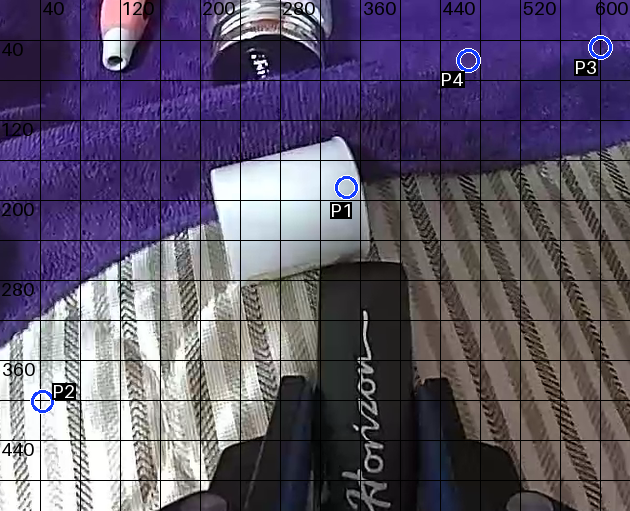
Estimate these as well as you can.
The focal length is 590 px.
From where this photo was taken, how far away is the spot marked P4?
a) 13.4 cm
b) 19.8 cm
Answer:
a
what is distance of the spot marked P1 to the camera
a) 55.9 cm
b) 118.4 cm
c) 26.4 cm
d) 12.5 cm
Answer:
d
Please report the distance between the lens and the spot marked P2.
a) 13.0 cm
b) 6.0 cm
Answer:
a
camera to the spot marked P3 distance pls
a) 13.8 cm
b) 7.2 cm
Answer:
a
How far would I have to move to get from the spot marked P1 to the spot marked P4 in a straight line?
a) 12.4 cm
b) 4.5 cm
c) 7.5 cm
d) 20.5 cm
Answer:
b
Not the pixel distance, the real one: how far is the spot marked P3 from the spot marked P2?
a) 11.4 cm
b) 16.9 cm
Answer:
b
